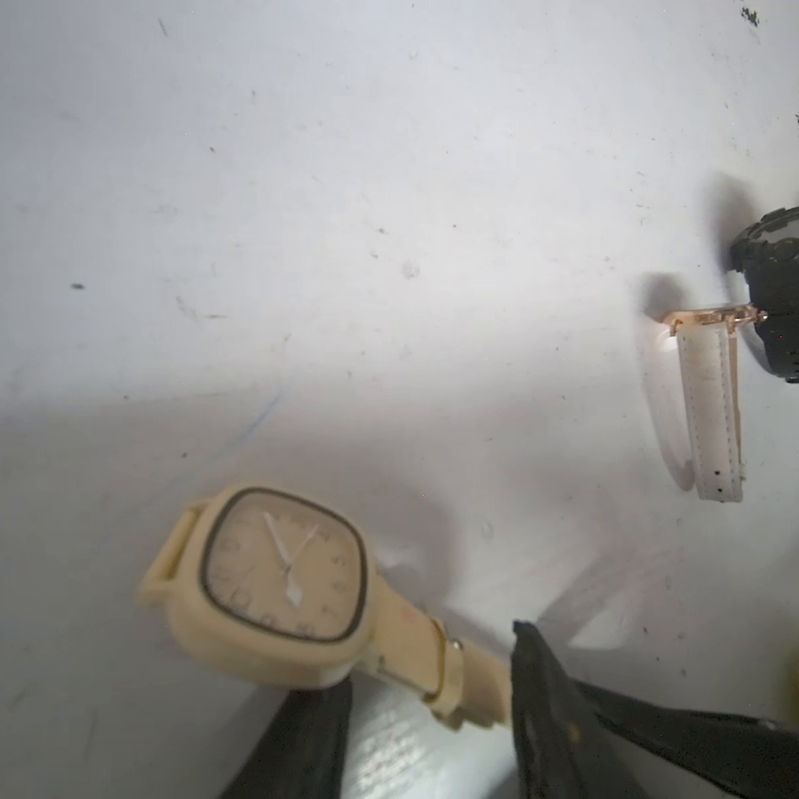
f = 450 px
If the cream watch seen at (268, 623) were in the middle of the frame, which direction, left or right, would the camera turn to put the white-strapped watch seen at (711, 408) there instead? right
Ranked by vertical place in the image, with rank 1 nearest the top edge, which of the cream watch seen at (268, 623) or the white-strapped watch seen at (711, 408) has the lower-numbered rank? the white-strapped watch
